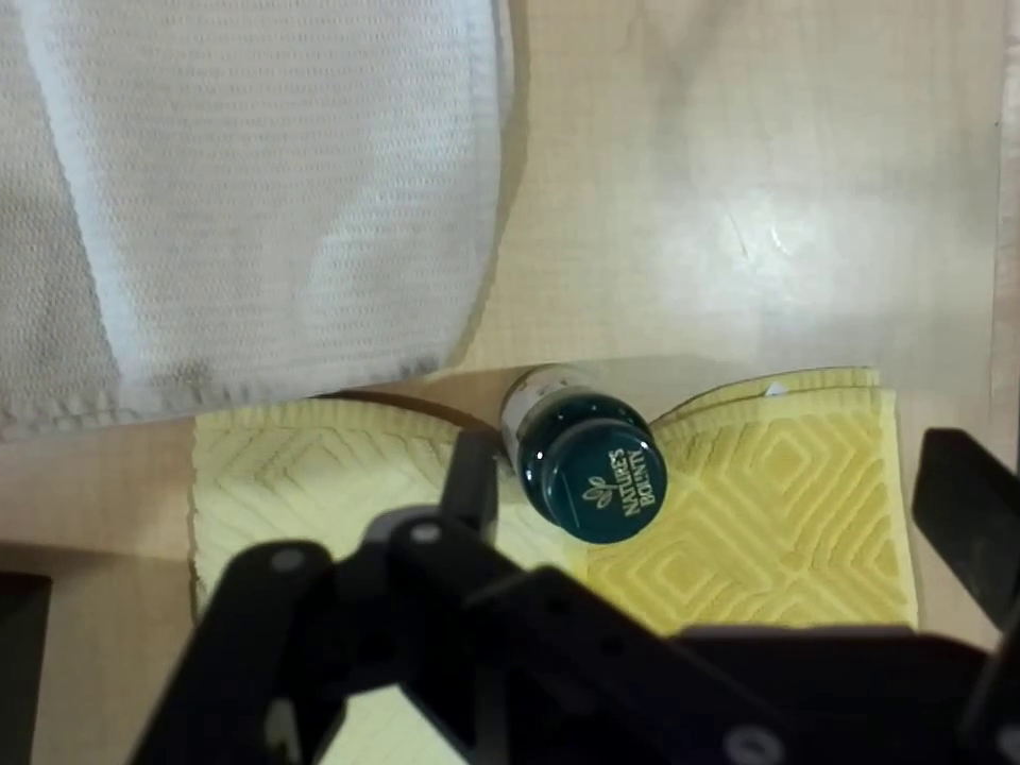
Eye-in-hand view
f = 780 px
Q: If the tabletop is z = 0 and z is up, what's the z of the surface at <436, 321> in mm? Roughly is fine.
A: It's 16 mm up.
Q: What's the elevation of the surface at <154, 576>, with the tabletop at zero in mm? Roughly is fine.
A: It's 0 mm up.
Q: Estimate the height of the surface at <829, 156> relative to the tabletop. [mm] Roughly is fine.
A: Its height is 0 mm.
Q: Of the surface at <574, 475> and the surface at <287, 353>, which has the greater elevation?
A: It's the surface at <574, 475>.
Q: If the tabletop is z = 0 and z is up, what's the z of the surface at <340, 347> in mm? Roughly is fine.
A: Its height is 24 mm.
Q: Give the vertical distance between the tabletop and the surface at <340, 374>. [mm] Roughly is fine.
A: It's 24 mm up.
